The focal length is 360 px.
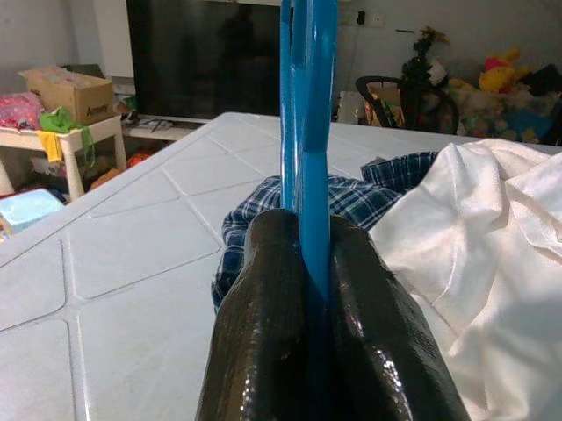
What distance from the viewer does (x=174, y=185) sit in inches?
16.24

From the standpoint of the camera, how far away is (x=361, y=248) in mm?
73

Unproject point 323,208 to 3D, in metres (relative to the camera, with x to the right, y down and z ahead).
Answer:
(0.009, 0.000, 0.076)

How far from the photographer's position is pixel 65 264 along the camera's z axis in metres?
0.26

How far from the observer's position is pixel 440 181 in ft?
0.84

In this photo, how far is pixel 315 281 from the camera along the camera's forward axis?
7.0cm

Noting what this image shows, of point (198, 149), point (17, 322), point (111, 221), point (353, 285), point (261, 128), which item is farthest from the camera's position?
point (261, 128)

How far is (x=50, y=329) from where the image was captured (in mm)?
206

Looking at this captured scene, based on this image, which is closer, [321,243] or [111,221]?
[321,243]

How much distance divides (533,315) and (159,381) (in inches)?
7.41

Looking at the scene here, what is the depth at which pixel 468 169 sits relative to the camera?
0.862ft

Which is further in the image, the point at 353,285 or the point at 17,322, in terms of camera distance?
the point at 17,322

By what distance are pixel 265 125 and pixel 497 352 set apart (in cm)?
62.2

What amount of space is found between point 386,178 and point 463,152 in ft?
0.20

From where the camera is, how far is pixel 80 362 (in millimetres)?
188

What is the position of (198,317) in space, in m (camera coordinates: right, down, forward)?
(-0.054, 0.069, 0.227)

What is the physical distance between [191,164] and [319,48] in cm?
43.0

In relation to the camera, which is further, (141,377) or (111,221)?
(111,221)

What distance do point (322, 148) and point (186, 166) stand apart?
419mm

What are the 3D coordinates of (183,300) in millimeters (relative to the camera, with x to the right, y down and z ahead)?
(-67, 61, 239)

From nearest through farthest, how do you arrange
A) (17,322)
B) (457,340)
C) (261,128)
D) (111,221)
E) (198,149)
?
(457,340)
(17,322)
(111,221)
(198,149)
(261,128)

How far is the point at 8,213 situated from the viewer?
4.586 ft

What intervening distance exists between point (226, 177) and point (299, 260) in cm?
38.9
